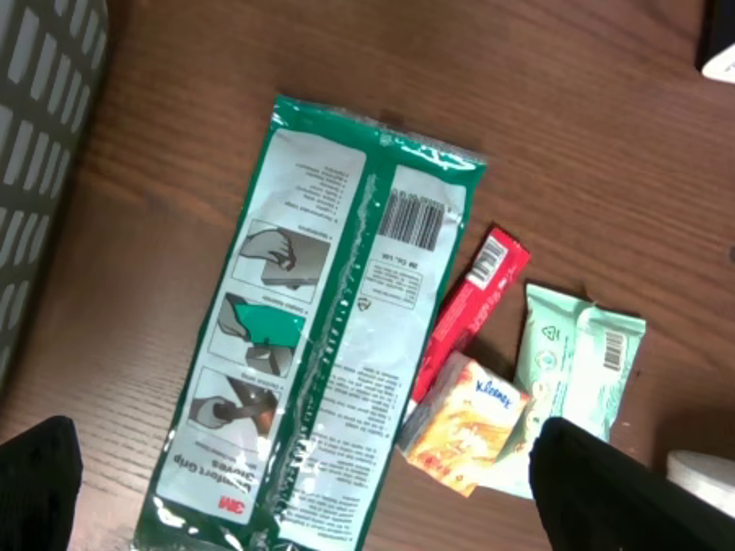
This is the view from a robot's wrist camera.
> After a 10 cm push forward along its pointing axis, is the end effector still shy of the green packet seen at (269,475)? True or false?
true
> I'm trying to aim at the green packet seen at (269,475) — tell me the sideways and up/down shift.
Move 2.0 cm left and 18.6 cm down.
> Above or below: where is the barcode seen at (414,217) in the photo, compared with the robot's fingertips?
The barcode seen at (414,217) appears above the robot's fingertips in the photo.
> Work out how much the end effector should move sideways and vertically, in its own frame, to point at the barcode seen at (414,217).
Go 6.9 cm right and 5.0 cm down.
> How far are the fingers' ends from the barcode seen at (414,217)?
Roughly 25.0 cm.
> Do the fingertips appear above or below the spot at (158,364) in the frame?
The fingertips appear below the spot at (158,364) in the frame.
